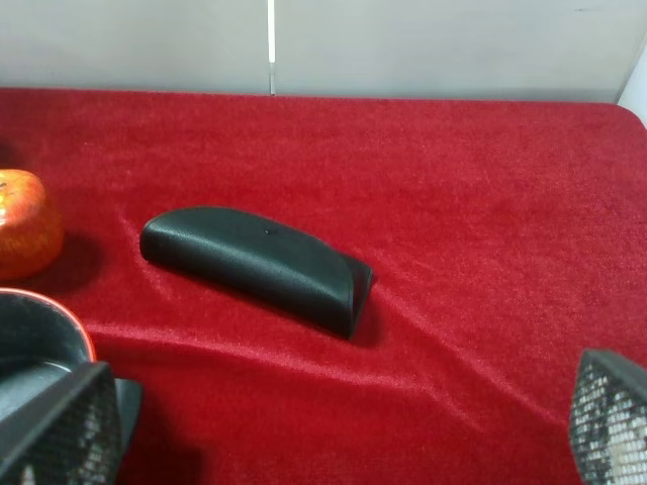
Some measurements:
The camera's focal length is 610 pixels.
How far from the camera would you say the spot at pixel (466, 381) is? It's 42.7 cm away.
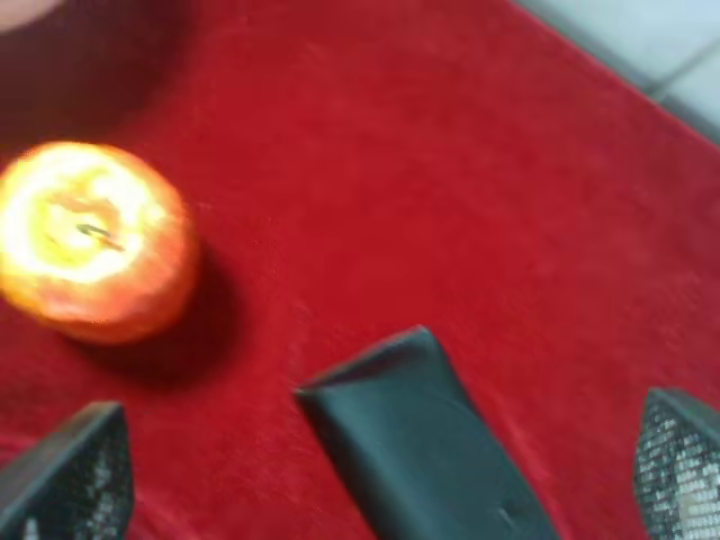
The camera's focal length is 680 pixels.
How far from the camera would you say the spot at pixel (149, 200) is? It's 23.9 cm away.
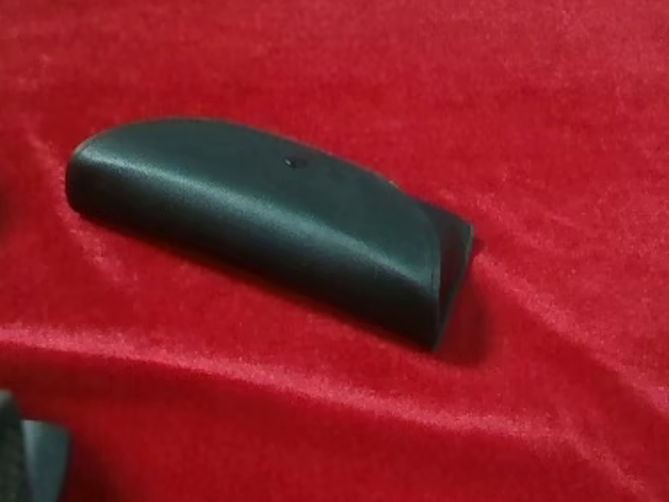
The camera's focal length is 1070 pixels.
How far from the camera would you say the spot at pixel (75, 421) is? It's 42.5 cm away.
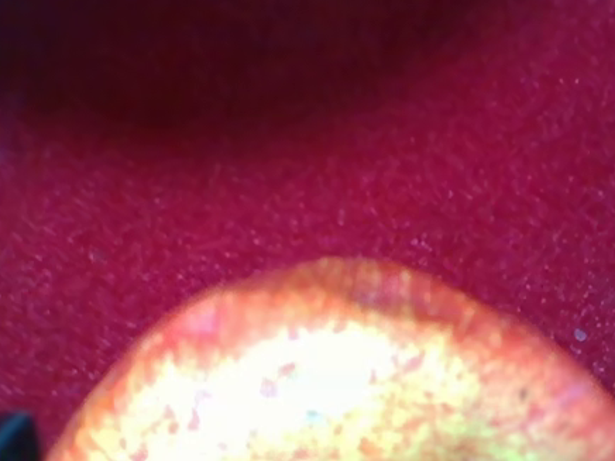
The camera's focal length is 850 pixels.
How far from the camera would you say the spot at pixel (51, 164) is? It's 13.6 cm away.
